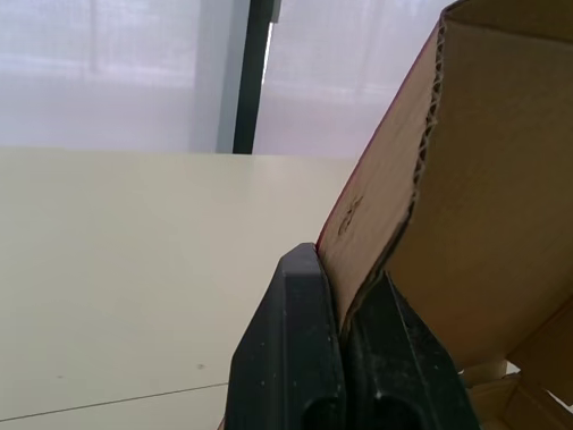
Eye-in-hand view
Question: So which is further, the spot at <301, 18> or the spot at <557, 428>?
(A) the spot at <557, 428>
(B) the spot at <301, 18>
Answer: B

Question: Give the depth of the spot at <351, 359> relative to the camera.
(A) 9.7 centimeters
(B) 6.4 centimeters
Answer: B

Question: I want to know how far the spot at <355, 313> is from the camera.
(A) 2.2 centimeters
(B) 6.7 centimeters
(C) 3.8 centimeters
Answer: B

Question: The spot at <472, 365>: more than 70 centimeters from the lens or not?
(A) No
(B) Yes
Answer: A

Question: From this vantage point, how far off is the spot at <22, 422>?
(A) 35.1 centimeters
(B) 22.5 centimeters
Answer: B

